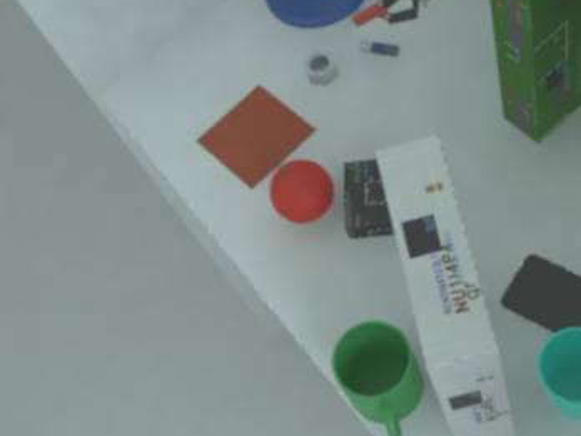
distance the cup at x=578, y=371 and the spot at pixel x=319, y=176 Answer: 35.4 centimetres.
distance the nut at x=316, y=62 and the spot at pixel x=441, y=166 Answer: 47.0 centimetres.
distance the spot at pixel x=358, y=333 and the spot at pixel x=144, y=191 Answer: 144.3 centimetres.
